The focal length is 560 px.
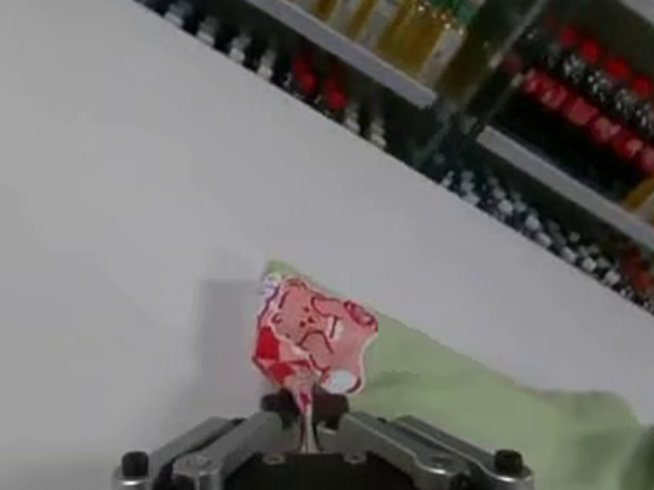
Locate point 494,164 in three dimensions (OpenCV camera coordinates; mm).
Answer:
(440, -212, 1545)

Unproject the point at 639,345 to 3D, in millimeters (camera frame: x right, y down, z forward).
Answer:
(285, 93, 538)

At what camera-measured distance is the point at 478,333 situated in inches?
15.11

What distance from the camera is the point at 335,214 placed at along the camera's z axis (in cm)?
39.3

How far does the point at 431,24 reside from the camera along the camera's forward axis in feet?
3.838

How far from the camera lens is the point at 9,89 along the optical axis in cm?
28.8

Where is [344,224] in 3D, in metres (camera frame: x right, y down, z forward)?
(0.011, -0.014, 0.389)

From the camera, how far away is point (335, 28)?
1156 mm

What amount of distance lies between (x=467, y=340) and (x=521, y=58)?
881mm

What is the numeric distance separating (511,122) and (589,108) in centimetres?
16.2

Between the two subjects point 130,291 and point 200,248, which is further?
point 200,248

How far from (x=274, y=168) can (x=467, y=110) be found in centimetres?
84.9

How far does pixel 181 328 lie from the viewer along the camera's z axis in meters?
0.240

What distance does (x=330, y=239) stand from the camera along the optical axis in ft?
1.193

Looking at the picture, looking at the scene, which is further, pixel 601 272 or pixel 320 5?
pixel 601 272

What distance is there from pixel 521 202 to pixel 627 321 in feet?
3.109

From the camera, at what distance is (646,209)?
1.387 metres

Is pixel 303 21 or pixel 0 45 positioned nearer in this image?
pixel 0 45

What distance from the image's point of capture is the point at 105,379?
0.661 ft

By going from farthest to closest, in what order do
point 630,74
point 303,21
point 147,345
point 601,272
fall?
point 601,272 > point 630,74 > point 303,21 > point 147,345

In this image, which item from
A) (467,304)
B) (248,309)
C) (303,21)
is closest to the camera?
(248,309)

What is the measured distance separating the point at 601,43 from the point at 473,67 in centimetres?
52.0

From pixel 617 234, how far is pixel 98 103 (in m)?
1.609
